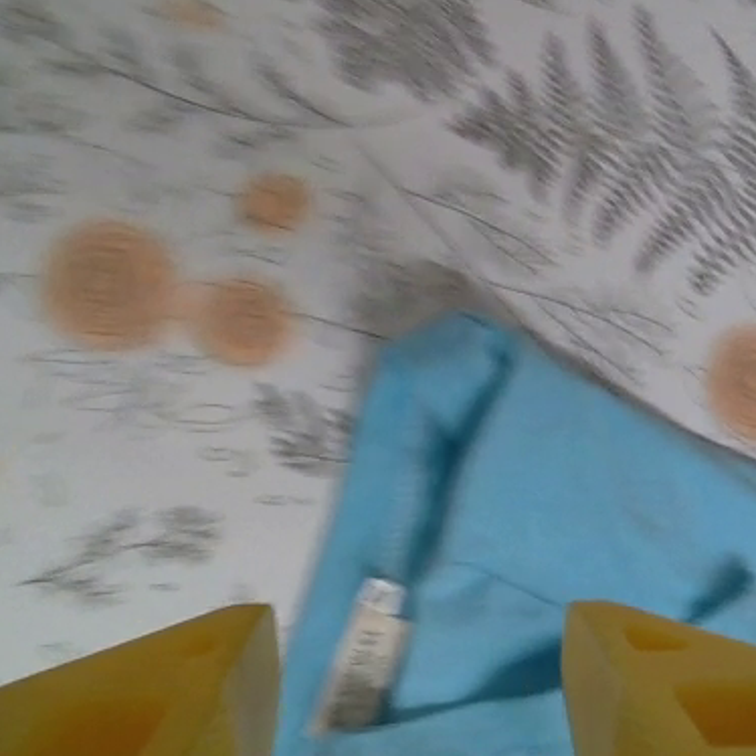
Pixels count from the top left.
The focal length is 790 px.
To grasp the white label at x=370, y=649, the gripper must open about 0.7 in.
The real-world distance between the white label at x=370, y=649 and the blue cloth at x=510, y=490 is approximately 2.5 in.
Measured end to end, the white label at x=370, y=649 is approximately 1.7 in.
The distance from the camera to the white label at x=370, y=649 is 9.2 in.
